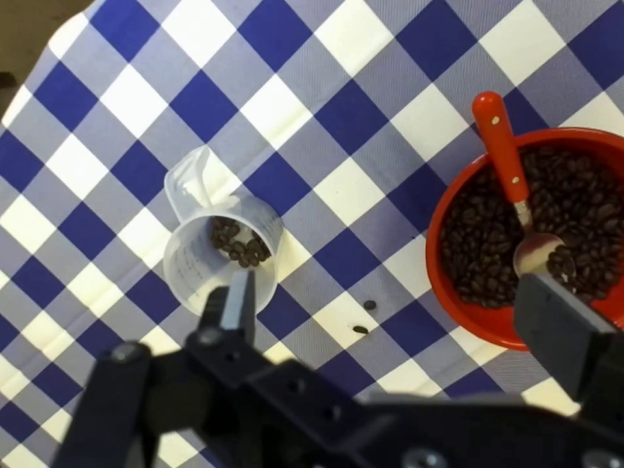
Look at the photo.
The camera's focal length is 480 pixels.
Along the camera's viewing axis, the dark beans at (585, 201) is 338 mm out.
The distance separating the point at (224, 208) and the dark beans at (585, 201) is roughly 251 mm.
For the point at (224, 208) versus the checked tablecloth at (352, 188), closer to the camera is the point at (224, 208).
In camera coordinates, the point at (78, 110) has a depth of 397 mm.
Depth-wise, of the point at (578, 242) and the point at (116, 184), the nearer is the point at (578, 242).
